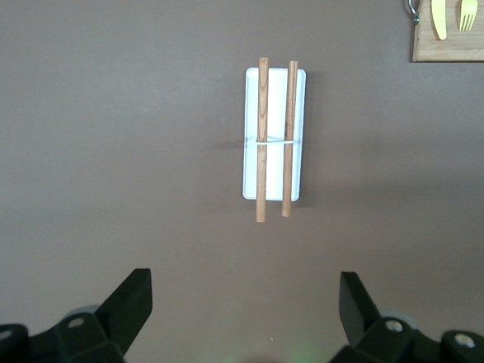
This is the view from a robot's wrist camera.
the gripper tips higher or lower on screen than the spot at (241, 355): higher
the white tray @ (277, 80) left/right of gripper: right
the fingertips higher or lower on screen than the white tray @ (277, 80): lower
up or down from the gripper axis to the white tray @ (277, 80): up
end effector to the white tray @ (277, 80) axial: 39.9 centimeters
